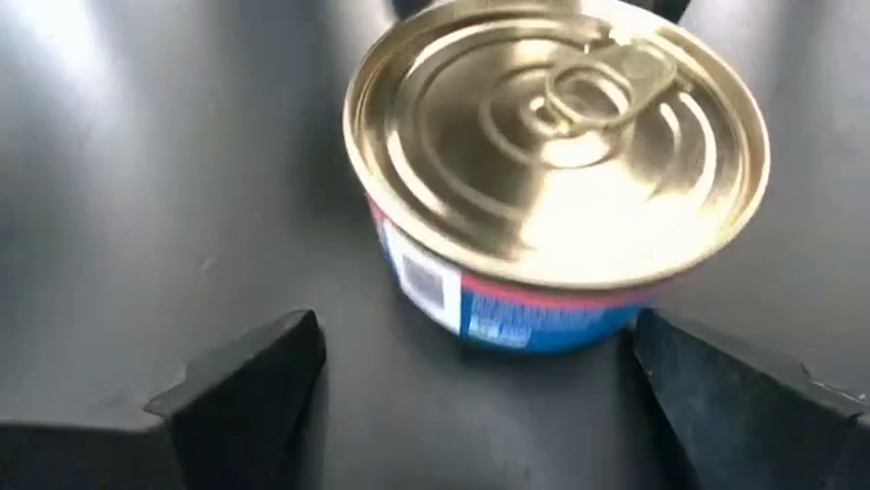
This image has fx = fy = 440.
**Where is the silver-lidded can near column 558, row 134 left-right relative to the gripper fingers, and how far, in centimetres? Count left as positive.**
-1.3

